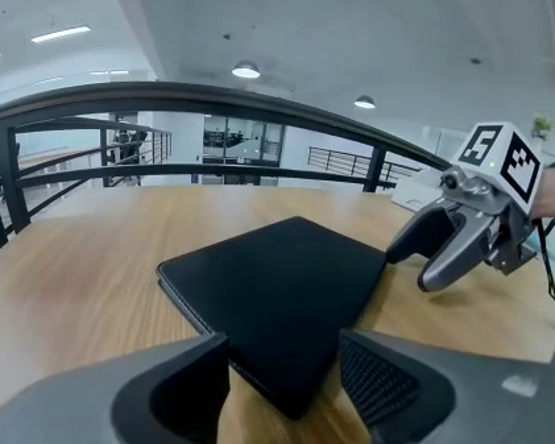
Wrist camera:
Let me know the depth of the notebook at <277, 287>. Report lengths in cm. 13.2 cm
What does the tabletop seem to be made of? It seems to be made of light brown wood or a wood-look laminate.
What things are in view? Black notebook or folder, table, grippers, railing, ceiling lights
Distance from camera to the spot at pixel <223, 59>: does it exceed 1000 cm? (Y/N) N
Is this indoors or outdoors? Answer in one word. Indoors
From where this photo was taken, how far away is the spot at pixel <463, 207>? Report lengths in cm. 17.0 cm
Need to know if the spot at pixel <218, 274> is further from the camera than the spot at pixel <302, 248>. (Y/N) N
